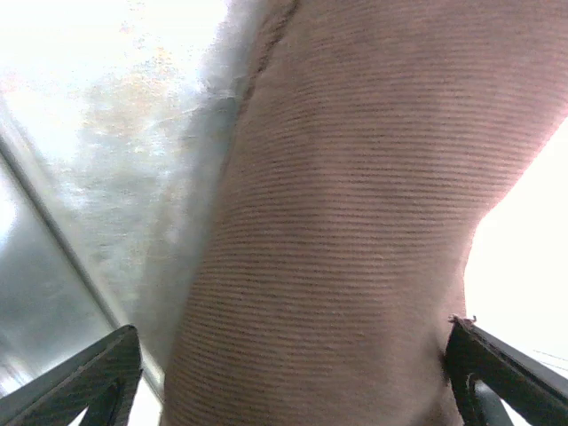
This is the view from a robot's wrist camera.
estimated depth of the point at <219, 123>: 10.9 cm.
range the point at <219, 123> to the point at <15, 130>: 5.3 cm.
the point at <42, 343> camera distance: 8.0 cm.
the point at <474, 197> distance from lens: 8.0 cm.
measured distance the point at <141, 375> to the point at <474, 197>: 10.3 cm.
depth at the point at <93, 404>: 8.1 cm.
